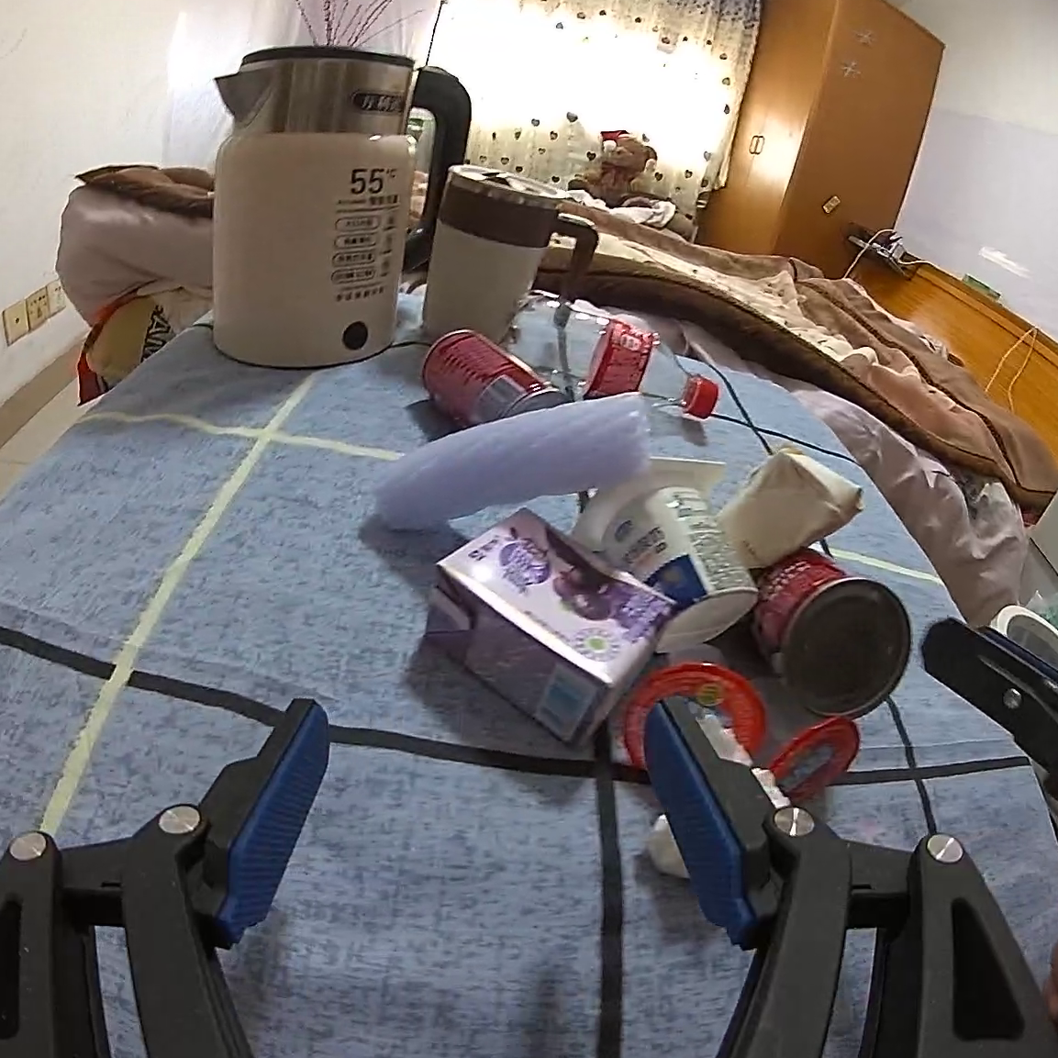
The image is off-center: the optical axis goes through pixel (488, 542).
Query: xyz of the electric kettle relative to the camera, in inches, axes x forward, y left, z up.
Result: (11.3, 3.9, 7.5)
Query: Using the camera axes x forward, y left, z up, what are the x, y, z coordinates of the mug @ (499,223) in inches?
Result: (12.9, -0.4, 8.8)
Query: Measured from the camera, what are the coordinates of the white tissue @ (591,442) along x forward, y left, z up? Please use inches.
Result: (7.3, -1.4, 1.6)
